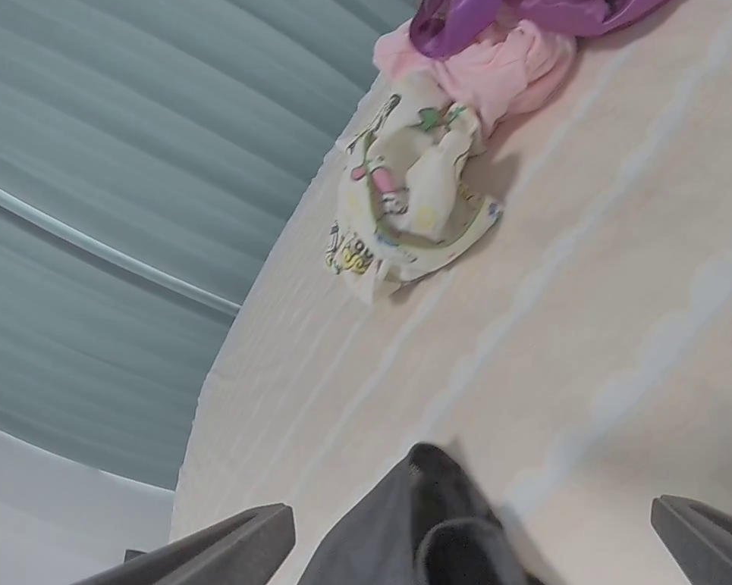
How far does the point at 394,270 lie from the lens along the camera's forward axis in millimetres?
289

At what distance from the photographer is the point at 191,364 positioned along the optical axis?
1.94m

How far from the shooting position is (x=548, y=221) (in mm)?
199

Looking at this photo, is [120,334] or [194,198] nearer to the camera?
[194,198]

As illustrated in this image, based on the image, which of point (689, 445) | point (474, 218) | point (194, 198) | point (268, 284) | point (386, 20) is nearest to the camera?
point (689, 445)

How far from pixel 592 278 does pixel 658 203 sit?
4.6cm

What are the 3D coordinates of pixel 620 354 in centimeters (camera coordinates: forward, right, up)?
(12.9, 9.7, -2.4)

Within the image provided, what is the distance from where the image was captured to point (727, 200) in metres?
0.11

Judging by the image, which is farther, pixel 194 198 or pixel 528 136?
pixel 194 198

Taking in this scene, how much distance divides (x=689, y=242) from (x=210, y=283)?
1.82 metres

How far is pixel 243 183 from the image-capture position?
154.7 cm

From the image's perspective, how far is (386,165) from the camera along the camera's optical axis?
0.829 feet

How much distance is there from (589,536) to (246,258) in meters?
1.72

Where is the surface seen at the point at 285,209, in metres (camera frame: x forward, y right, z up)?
(1.621, -0.332, 0.335)

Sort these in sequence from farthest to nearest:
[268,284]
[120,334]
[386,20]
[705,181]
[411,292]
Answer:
[120,334]
[386,20]
[268,284]
[411,292]
[705,181]

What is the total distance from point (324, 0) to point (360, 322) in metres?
1.39

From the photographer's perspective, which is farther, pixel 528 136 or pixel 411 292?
pixel 411 292

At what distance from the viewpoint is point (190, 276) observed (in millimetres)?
1714

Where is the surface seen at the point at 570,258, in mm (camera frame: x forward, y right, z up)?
(174, 98, 17)

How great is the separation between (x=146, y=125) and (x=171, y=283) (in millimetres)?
654

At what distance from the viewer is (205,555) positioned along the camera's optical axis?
67 mm

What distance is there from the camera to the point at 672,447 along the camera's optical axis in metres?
0.10

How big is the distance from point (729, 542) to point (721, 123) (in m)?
0.17
